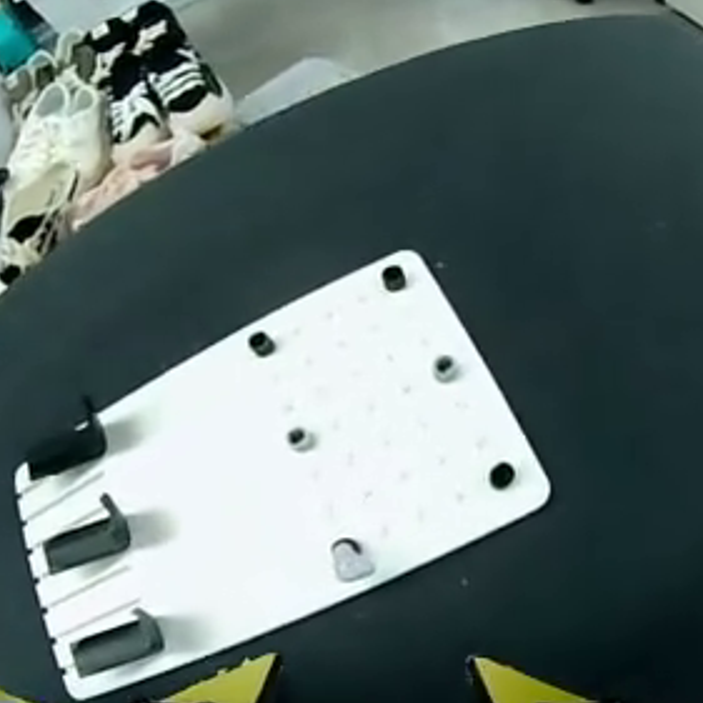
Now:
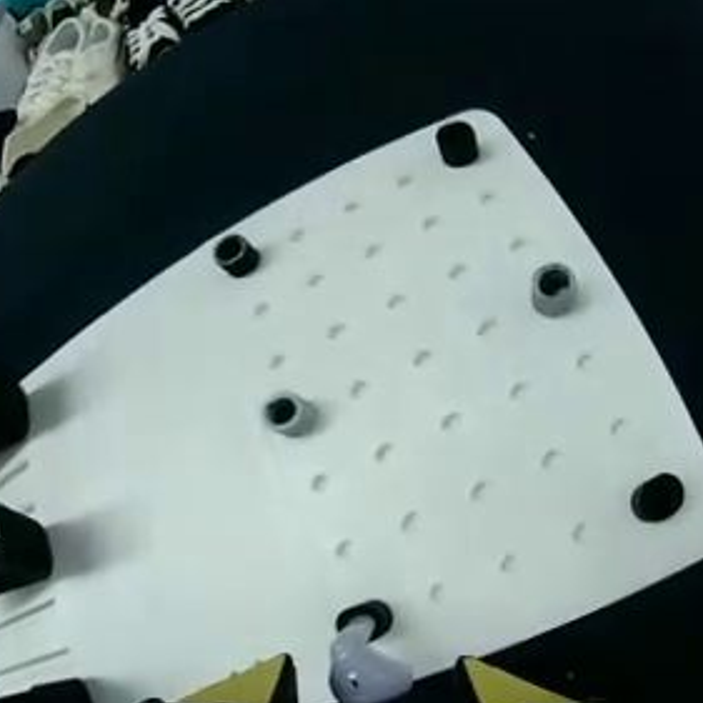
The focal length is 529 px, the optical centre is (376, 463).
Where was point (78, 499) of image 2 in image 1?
[150, 495]
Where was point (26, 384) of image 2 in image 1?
[102, 417]
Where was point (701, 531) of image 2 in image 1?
[529, 494]
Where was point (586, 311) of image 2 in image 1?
[462, 379]
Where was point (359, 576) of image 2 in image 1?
[341, 526]
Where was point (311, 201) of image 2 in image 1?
[305, 309]
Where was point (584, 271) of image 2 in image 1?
[461, 357]
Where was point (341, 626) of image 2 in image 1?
[334, 548]
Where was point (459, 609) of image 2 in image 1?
[396, 542]
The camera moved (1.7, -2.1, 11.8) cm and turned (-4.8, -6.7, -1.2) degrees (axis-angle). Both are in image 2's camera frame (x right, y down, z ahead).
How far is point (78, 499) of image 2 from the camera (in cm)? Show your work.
In image 1: (150, 495)
Lens distortion: too large to triangulate
Depth ~ 17.4 cm
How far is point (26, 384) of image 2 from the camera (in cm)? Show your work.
In image 1: (102, 417)
Lens distortion: too large to triangulate
Depth ~ 19.3 cm
